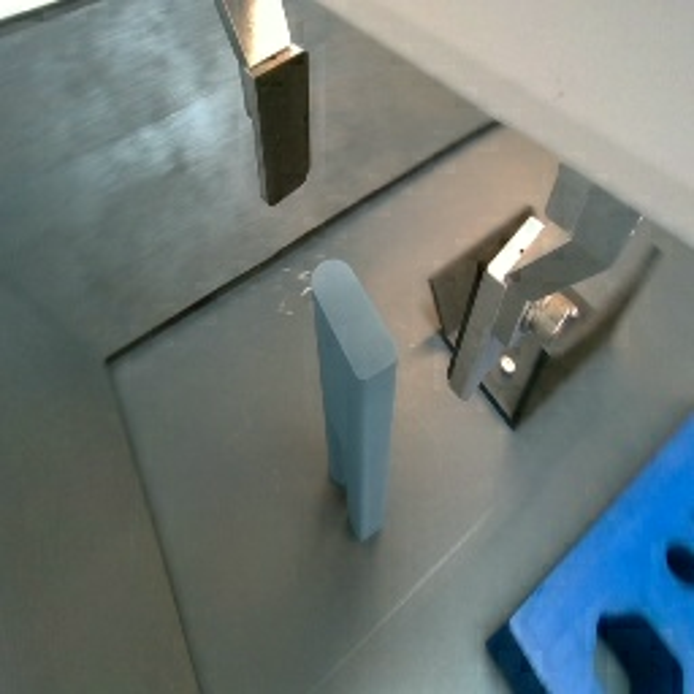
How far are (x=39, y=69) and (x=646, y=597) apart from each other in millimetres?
488

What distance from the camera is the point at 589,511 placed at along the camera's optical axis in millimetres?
292

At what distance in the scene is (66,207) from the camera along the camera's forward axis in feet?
1.115

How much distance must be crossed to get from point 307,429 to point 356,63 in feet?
0.926

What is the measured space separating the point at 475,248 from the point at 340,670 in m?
0.260

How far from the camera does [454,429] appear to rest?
0.324 metres

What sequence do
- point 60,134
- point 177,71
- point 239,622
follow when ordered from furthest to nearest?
1. point 177,71
2. point 60,134
3. point 239,622

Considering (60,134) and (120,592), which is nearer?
(120,592)

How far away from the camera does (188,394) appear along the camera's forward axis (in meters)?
0.346

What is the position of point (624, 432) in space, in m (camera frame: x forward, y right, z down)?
(0.317, 0.215, 0.047)

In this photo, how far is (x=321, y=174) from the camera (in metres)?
0.415

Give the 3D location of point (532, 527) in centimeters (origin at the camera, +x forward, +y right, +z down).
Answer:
(28.8, 13.2, 9.1)

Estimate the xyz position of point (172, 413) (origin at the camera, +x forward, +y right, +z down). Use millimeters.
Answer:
(339, -134, 38)

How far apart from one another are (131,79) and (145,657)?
1.077ft

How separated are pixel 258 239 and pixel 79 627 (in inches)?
10.36

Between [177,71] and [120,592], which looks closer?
[120,592]

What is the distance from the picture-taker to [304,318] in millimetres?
378

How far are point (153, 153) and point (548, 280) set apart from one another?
14.03 inches

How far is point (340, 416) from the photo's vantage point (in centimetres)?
21.9

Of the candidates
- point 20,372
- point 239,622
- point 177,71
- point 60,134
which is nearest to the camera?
point 239,622

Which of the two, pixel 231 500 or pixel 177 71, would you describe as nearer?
pixel 231 500

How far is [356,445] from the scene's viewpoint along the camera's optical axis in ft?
0.679

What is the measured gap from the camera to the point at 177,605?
0.274 metres
